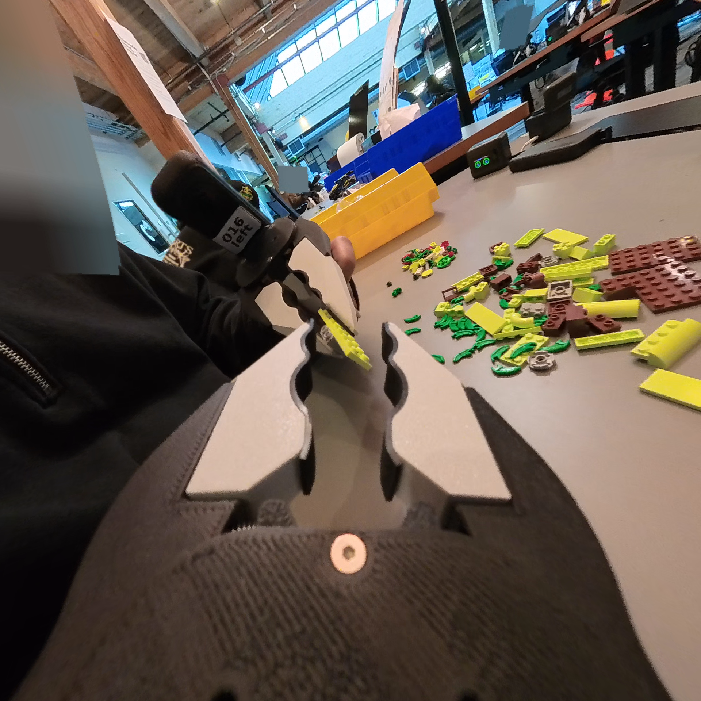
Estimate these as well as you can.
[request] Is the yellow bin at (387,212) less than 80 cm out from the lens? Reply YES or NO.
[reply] YES
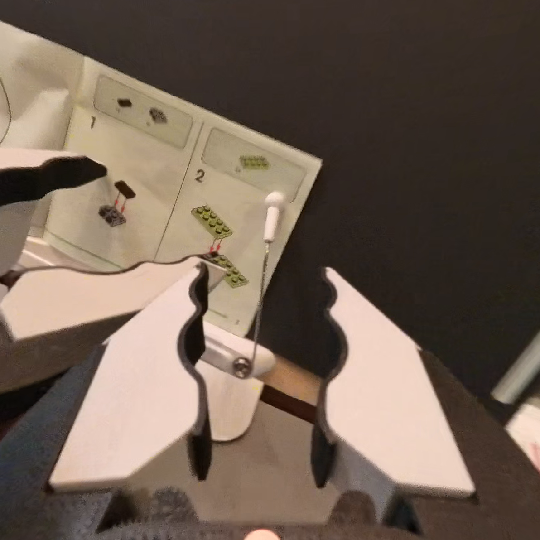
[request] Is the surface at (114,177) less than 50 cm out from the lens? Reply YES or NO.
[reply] YES
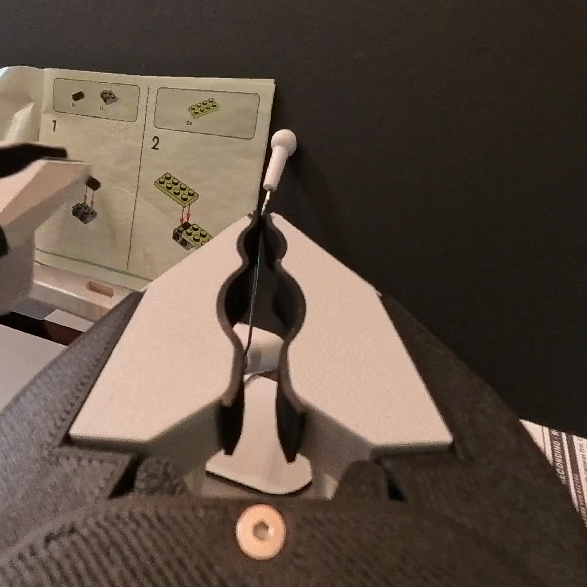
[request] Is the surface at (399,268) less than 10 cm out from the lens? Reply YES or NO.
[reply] NO
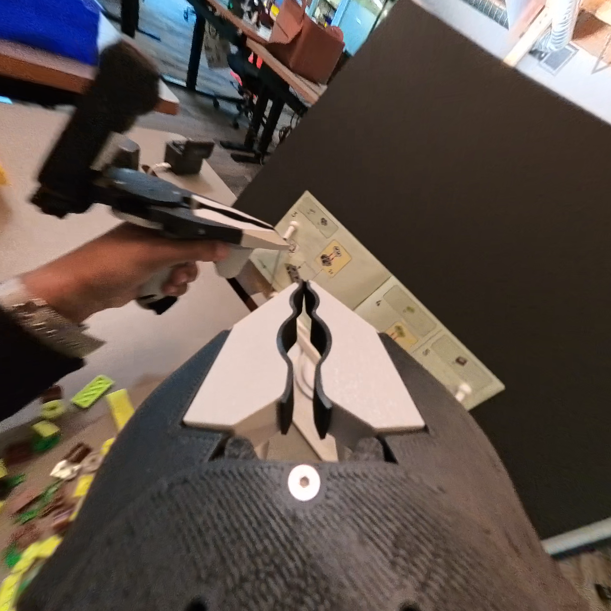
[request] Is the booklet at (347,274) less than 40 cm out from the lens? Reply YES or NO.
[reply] YES
